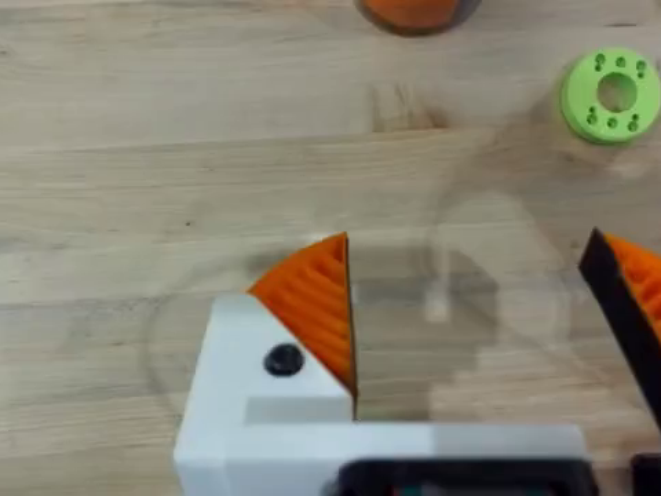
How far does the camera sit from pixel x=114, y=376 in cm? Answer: 44.8 cm
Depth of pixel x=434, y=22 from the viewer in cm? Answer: 43.4 cm
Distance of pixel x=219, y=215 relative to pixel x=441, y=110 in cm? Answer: 23.4 cm
